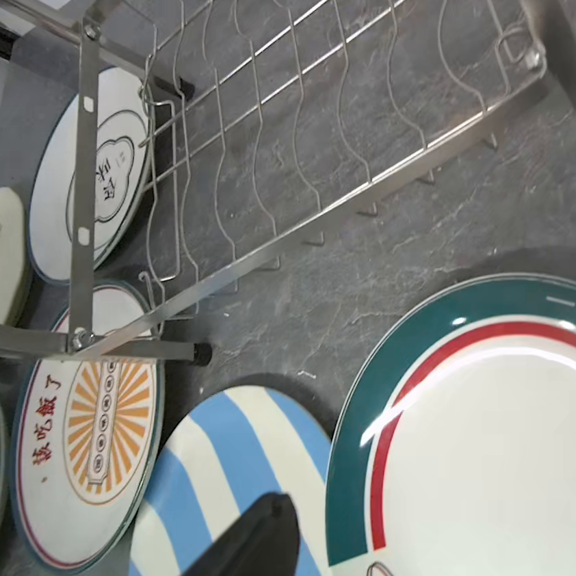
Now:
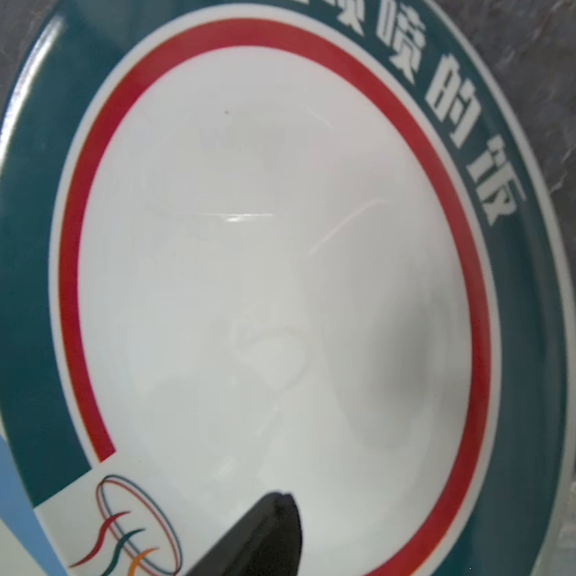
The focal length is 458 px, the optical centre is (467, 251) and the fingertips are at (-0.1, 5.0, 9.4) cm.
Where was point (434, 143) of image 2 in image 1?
out of view
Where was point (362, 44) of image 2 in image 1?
out of view
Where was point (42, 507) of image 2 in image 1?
[333, 568]
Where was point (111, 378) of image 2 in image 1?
[402, 496]
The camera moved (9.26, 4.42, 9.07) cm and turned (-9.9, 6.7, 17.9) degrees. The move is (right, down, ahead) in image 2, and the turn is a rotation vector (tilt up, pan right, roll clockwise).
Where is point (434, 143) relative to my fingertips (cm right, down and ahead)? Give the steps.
Same point in image 1: out of view, so can't triangulate
Depth ≈ 10.2 cm
Right of the camera ≈ -0.8 cm
Down from the camera ≈ -2.2 cm
From the fingertips = (right, down, depth) − fingertips = (-0.8, -2.2, 10.2) − (-0.1, 5.0, 9.4) = (-0.7, -7.2, 0.8) cm
Between the fingers? no
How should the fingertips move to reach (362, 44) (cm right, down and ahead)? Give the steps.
Same point in image 1: out of view, so can't triangulate
Depth ≈ 10.5 cm
Right of the camera ≈ -2.4 cm
Down from the camera ≈ -4.4 cm
From the fingertips = (right, down, depth) − fingertips = (-2.4, -4.4, 10.5) − (-0.1, 5.0, 9.4) = (-2.3, -9.4, 1.1) cm
Between the fingers? no
